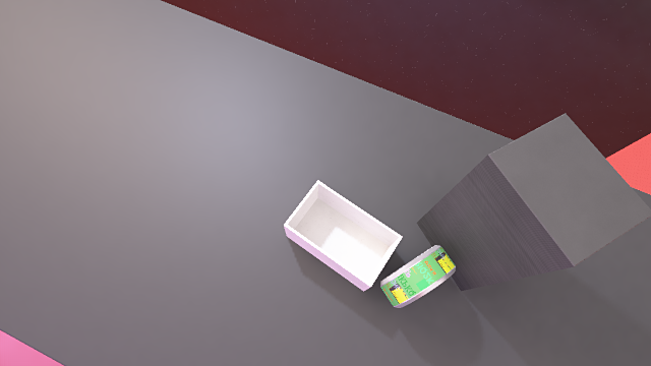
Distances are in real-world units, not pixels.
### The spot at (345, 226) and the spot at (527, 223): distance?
0.24 metres

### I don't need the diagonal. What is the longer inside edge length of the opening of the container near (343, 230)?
0.11 metres

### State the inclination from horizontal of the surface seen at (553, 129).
0 degrees

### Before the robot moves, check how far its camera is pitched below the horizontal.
69 degrees

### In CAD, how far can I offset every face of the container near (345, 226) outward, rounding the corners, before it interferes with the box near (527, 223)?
0.05 metres

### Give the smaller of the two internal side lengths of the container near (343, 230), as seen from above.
0.06 metres

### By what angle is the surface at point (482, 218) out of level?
90 degrees

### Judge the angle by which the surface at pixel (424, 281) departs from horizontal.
12 degrees

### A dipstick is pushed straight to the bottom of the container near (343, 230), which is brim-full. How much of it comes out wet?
0.06 metres

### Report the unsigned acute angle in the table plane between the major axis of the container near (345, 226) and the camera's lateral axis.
35 degrees

